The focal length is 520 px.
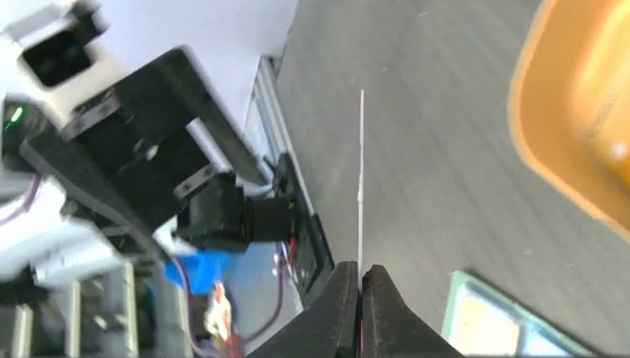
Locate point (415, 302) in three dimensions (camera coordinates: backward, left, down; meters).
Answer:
(-0.427, -0.086, 0.104)

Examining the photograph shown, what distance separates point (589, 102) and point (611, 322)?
11.5cm

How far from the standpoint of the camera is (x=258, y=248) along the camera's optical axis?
2.877 ft

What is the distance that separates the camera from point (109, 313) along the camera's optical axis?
4296 millimetres

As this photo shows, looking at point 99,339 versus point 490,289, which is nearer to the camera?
point 490,289

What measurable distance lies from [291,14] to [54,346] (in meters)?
4.122

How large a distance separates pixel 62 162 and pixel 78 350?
166.23 inches

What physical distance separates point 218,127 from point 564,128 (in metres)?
0.225

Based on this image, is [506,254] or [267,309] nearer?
[506,254]

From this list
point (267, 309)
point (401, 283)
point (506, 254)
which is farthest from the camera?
point (267, 309)

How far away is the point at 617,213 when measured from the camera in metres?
0.210

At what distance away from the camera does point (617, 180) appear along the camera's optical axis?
0.769 ft

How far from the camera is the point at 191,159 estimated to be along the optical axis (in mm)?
413

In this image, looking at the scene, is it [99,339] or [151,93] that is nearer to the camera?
[151,93]

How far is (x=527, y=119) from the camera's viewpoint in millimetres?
260

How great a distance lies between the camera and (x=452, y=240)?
0.380 metres

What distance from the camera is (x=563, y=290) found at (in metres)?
0.278

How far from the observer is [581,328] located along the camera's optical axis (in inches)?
10.44

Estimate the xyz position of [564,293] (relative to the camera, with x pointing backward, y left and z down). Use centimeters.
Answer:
(-27.7, -14.2, 6.5)

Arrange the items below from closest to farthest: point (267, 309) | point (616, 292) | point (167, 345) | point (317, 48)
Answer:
point (616, 292), point (317, 48), point (267, 309), point (167, 345)

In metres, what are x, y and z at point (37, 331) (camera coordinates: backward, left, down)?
(-4.096, 2.103, 1.165)

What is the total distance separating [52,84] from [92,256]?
1.003 feet

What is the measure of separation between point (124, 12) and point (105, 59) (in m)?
0.407
